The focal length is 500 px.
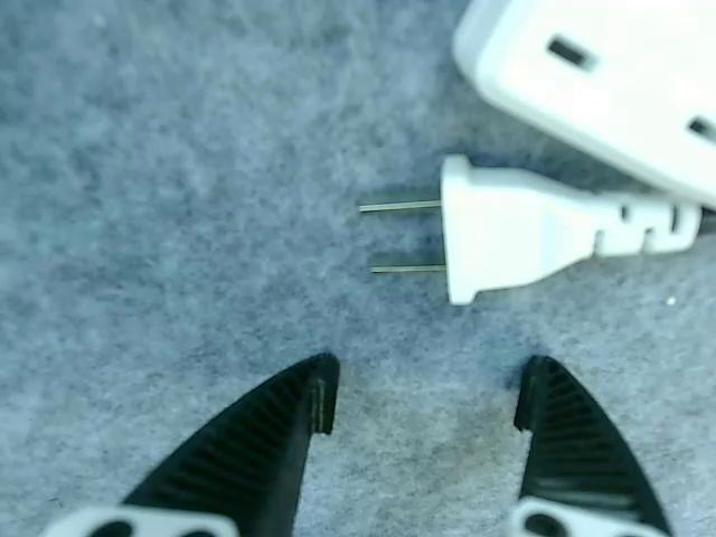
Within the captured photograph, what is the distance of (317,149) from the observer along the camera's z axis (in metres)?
0.094

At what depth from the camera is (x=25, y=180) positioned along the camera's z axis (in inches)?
3.79

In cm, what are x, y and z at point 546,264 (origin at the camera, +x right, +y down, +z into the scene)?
(3.1, -0.1, 9.1)

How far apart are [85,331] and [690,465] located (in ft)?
0.551

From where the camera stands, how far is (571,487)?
0.078 m

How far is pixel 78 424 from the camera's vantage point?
0.132 metres

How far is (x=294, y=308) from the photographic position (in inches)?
4.48

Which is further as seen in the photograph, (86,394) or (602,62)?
(86,394)

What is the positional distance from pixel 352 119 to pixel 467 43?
0.082 feet

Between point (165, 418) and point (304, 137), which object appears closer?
point (304, 137)

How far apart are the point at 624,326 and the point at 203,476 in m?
0.096

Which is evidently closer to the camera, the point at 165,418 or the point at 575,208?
the point at 575,208

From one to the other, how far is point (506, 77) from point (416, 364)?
7.5 cm

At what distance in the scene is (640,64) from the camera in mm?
67

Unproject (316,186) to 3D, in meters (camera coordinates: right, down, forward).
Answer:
(-0.011, -0.016, 0.098)

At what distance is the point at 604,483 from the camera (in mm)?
79

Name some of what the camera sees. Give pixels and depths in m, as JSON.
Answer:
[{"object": "loose white two-prong plug", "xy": [526, 241], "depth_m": 0.089}]

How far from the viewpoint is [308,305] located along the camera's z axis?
0.114m
